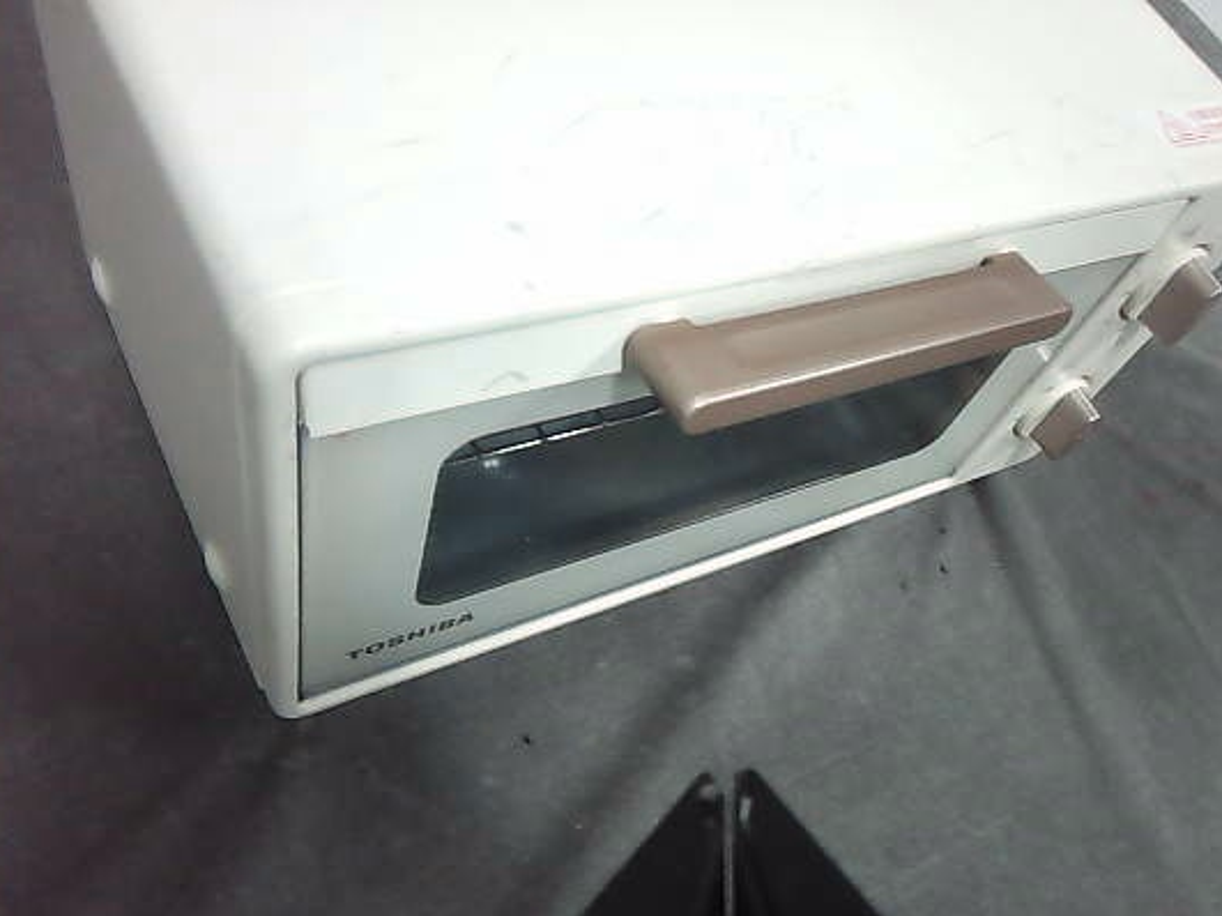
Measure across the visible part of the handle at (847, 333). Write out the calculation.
Actual size ≈ 2.5 cm
Endpoints: (840, 298), (859, 391)
Size in pixels = √((859 - 840)² + (391 - 298)²) = 95 px
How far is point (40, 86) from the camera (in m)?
0.48
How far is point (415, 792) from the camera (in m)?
0.36
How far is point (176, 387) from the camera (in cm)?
28.9
